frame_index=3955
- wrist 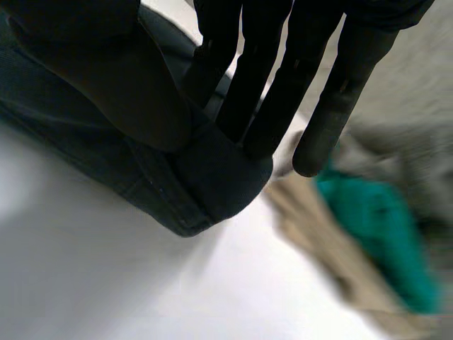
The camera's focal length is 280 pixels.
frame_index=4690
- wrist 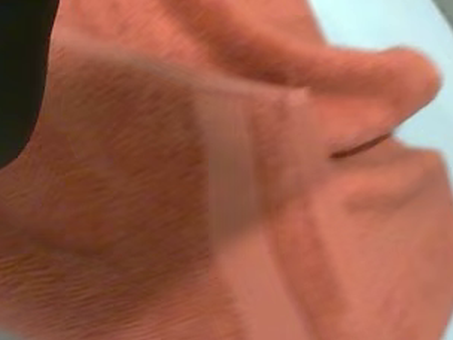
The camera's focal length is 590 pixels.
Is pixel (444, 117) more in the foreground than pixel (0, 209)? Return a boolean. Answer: False
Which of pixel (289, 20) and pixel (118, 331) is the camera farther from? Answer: pixel (289, 20)
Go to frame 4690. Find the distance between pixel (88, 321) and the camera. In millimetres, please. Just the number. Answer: 210
